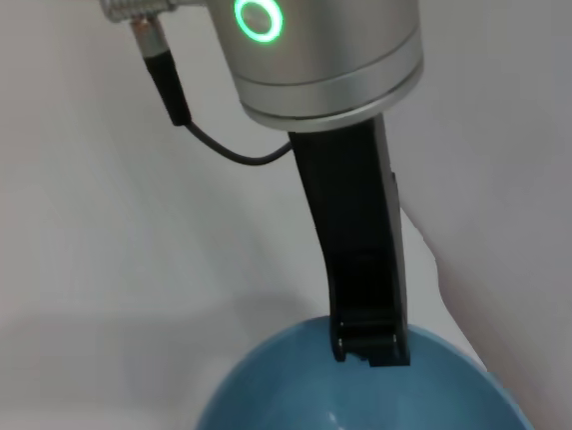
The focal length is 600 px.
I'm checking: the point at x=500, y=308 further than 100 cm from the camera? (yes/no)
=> no
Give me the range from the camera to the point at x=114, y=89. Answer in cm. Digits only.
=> 57.0
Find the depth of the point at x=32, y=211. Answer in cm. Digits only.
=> 45.3
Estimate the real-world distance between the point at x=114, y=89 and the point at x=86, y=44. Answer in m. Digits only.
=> 0.069
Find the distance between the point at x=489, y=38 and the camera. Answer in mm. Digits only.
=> 466
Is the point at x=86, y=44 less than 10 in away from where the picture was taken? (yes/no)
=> no
